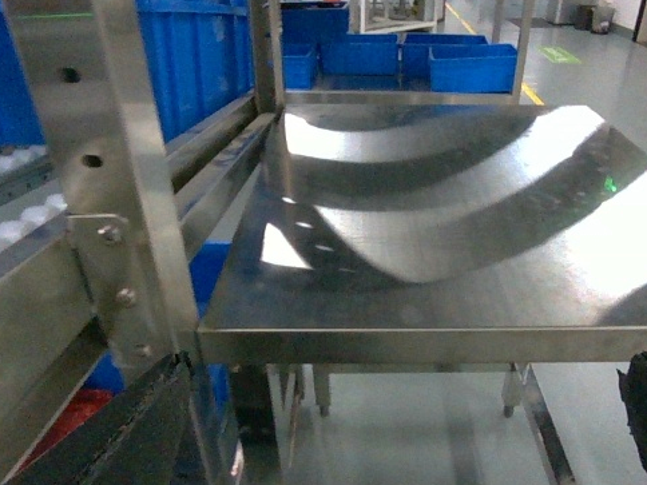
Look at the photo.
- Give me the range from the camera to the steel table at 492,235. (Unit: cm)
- 55.1 centimeters
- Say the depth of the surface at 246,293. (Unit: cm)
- 47.5 centimeters
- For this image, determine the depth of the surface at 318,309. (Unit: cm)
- 45.2 centimeters
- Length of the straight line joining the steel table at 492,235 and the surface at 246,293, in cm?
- 26.0 centimeters
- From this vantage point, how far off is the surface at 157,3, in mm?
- 636 millimeters
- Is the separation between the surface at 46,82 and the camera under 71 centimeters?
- yes
